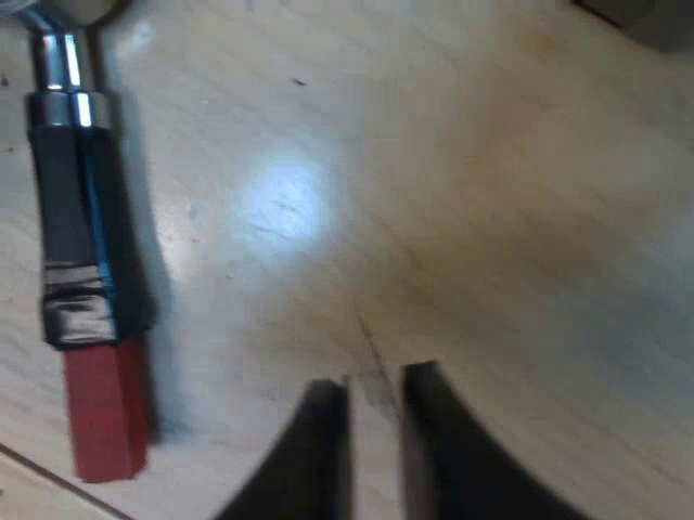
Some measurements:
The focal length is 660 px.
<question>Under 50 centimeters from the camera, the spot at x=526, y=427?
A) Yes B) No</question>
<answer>A</answer>
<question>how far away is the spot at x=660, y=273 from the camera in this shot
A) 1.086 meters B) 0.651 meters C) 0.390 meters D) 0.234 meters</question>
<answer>D</answer>
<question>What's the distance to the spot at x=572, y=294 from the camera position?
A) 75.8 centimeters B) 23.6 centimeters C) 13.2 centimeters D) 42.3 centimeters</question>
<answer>B</answer>
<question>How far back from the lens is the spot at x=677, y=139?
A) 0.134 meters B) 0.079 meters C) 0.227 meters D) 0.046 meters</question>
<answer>C</answer>
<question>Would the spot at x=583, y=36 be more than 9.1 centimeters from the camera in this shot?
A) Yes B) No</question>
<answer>A</answer>
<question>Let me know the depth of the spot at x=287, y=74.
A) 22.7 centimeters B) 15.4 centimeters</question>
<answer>A</answer>
